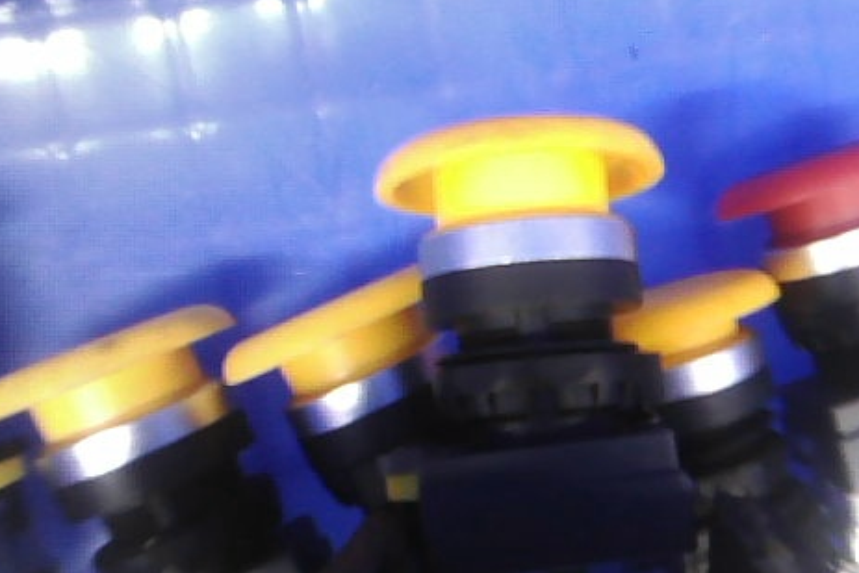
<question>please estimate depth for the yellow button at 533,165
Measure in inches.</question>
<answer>4.4in</answer>
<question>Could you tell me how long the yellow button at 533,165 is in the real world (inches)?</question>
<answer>1.5in</answer>
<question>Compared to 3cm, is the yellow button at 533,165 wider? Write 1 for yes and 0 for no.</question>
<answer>0</answer>
